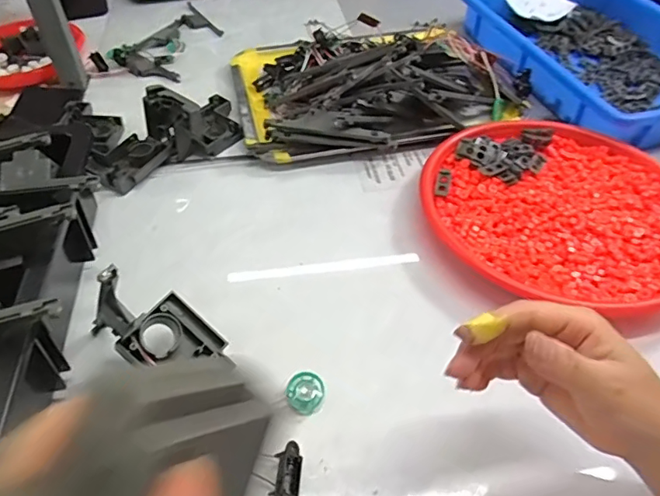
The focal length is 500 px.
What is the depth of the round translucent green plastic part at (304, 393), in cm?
38.4
